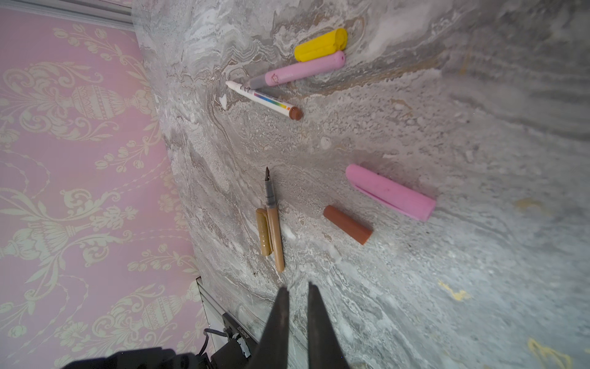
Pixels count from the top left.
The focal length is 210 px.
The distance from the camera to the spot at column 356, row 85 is 5.6 inches.
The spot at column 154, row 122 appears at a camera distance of 23.8 inches.
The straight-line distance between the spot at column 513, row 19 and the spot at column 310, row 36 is 4.6 inches.
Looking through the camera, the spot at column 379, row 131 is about 5.5 inches away.
